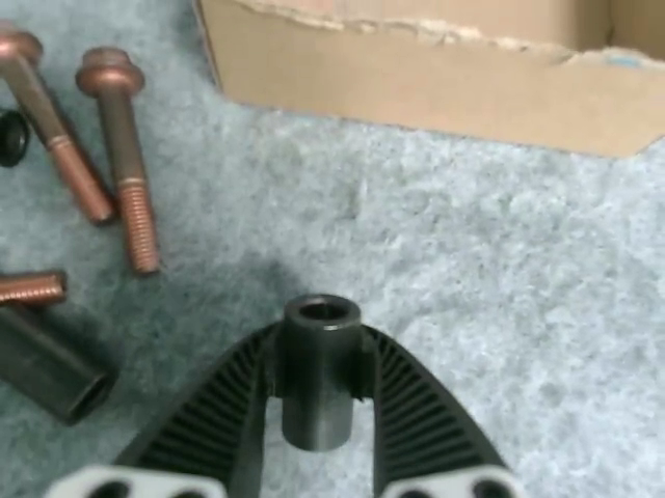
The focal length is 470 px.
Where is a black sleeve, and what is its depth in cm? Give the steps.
Pixel: (317, 389)
Opposite edges: (322, 295), (322, 450)
Span in the image = 450 - 295 = 155 px
Real span ≈ 3.8 cm
Depth = focal length · real span / span in the image = 470 · 3.8 / 155 = 11.5 cm
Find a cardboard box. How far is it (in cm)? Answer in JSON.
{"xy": [416, 88], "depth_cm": 13.9}
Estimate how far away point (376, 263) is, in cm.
14.9
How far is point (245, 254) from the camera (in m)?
0.146
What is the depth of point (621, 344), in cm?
14.9
